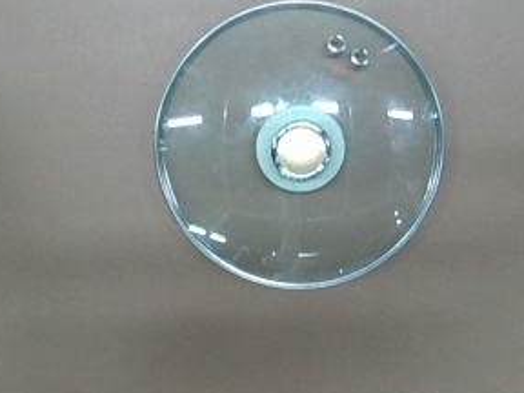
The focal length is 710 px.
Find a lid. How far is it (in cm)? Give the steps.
Pixel: (301, 133)
Endpoints: (157, 145), (443, 145)
Apparent span = 443 - 157 = 286 px
Physical span ~ 23.8 cm
Distance = focal length * physical span / apparent span = 710 * 23.8 / 286 = 59.1 cm
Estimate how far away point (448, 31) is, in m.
0.578
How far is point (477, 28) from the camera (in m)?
0.577
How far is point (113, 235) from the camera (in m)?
0.600
